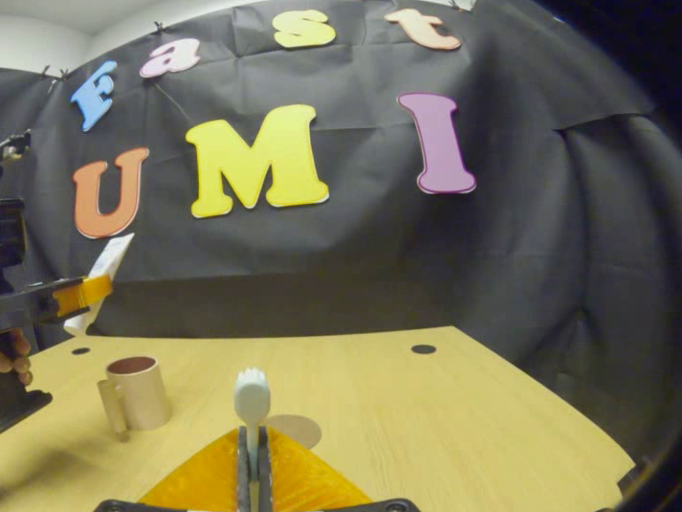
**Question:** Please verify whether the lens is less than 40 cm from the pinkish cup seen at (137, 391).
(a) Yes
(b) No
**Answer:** a

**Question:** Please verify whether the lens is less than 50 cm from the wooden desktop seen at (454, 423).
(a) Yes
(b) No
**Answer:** a

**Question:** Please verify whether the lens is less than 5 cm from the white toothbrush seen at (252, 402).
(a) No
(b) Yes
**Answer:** a

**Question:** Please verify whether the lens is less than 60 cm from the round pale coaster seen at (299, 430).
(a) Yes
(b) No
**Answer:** a

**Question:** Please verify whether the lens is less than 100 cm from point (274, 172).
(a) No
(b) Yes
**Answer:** b

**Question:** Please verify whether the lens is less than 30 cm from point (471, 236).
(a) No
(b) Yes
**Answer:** a

